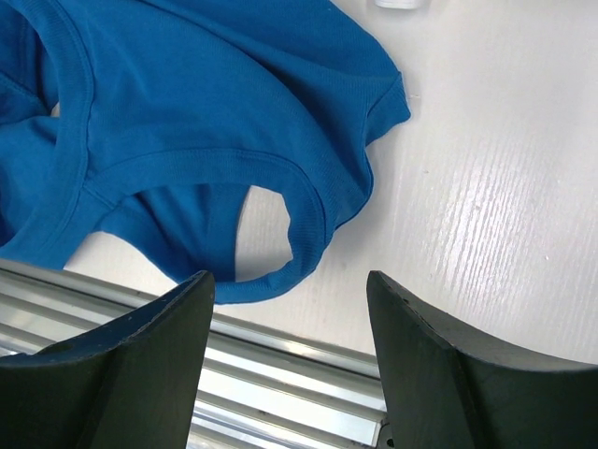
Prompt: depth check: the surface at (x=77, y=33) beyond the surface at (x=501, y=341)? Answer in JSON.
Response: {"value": true}

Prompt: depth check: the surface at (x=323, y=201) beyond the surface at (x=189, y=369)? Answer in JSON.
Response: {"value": true}

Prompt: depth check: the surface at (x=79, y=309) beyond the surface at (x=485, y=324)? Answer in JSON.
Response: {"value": true}

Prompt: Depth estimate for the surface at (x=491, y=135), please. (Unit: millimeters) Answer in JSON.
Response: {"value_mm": 216}

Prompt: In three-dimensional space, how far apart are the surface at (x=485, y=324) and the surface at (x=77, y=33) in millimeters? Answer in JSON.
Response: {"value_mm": 328}

